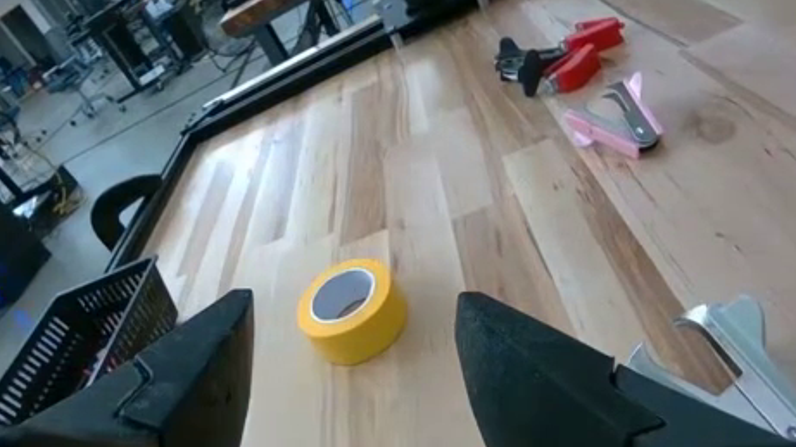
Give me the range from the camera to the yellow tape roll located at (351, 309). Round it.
32 cm
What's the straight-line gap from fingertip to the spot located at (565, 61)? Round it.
39 cm
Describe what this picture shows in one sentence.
A dark two-fingered gripper is held over a wooden table with a yellow roll of tape between its fingers, a black basket to the left, and a few small red, pink and silver metal tools to the right.
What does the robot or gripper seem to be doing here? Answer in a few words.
Reaching for a roll of tape
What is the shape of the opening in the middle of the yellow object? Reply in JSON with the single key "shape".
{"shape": "round"}
